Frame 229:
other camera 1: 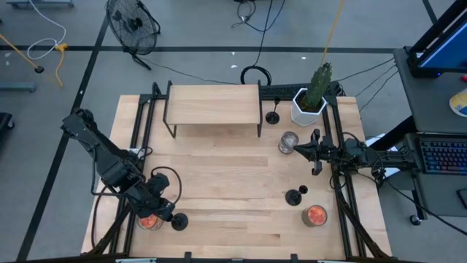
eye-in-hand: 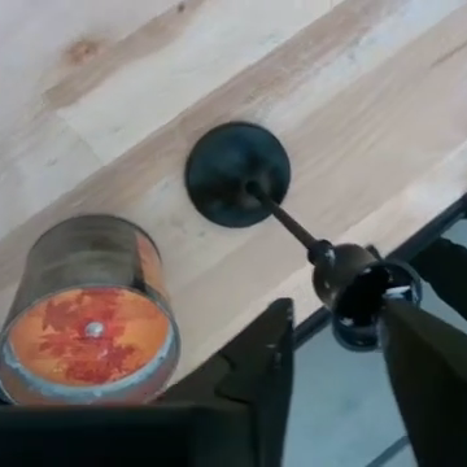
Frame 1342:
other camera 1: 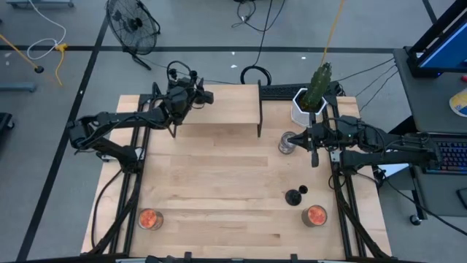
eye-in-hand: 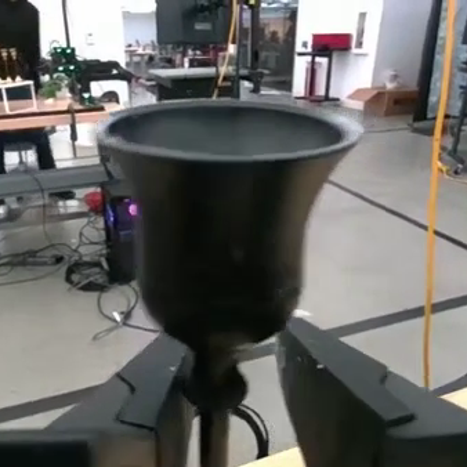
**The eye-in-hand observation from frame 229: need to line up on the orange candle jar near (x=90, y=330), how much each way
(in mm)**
110 mm to the left, 56 mm down

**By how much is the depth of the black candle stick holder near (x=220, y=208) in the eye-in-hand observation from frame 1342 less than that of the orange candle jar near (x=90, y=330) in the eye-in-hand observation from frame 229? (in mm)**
136 mm

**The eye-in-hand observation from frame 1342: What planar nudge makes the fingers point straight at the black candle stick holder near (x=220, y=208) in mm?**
5 mm to the left, 39 mm up

